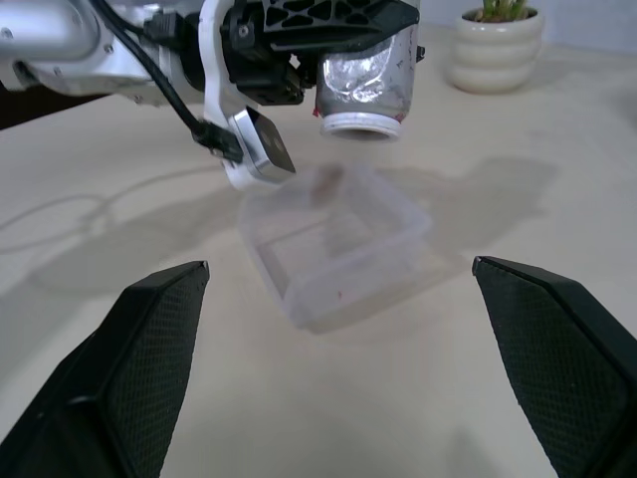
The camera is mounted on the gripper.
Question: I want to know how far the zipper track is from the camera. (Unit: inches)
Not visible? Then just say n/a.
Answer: n/a

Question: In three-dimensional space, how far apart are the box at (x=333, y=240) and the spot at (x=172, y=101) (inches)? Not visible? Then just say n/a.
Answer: 6.4 inches

